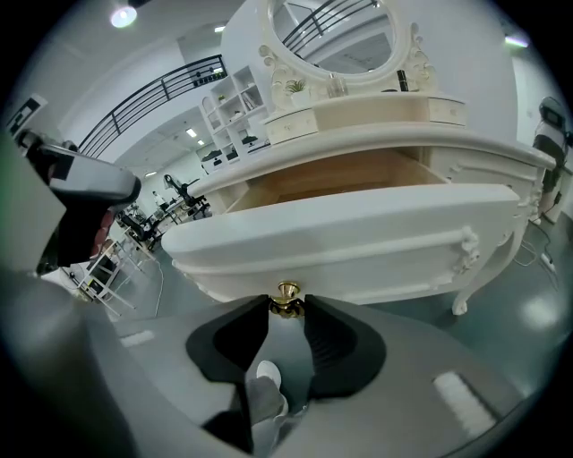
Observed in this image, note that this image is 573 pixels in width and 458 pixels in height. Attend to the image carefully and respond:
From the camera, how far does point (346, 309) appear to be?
7.1cm

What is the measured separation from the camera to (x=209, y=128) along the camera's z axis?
169.5 centimetres

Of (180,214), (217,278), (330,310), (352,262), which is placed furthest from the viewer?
(180,214)

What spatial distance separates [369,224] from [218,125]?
2.478 metres

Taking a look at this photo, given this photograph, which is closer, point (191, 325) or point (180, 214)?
point (191, 325)

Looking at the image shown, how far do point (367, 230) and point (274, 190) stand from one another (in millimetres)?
290

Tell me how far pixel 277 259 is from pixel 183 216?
14.389ft

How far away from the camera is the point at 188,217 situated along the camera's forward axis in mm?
3193

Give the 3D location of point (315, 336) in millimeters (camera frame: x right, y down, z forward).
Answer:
(22, 80, 83)

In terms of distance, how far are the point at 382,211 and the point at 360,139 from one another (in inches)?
5.10

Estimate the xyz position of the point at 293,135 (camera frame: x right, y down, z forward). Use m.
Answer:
(0.025, -0.305, 0.391)

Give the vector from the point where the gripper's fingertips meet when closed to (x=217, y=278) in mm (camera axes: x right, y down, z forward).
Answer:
(-60, -4, 14)

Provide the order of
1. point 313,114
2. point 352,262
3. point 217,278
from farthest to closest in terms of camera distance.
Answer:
1. point 313,114
2. point 217,278
3. point 352,262

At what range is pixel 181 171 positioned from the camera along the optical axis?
12.163 feet

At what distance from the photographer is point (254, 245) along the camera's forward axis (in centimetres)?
9.6

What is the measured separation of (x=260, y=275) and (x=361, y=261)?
0.080 metres

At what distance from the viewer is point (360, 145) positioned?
5.76 inches

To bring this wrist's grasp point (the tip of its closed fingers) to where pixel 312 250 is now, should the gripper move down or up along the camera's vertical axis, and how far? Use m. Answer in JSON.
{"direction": "up", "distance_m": 0.038}

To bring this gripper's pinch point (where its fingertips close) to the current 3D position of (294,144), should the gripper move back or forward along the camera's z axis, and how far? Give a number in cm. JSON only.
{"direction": "forward", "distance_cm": 5.8}

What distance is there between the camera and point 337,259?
9.3cm

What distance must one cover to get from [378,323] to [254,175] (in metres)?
0.224

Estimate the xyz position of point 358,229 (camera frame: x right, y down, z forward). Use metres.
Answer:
(0.046, 0.000, 0.079)

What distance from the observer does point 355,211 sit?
7.8 centimetres

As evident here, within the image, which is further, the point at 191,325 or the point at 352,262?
the point at 352,262

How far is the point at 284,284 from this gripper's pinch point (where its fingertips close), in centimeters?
0.9

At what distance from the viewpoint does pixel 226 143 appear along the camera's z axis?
191.8 cm

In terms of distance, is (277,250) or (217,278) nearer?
(277,250)
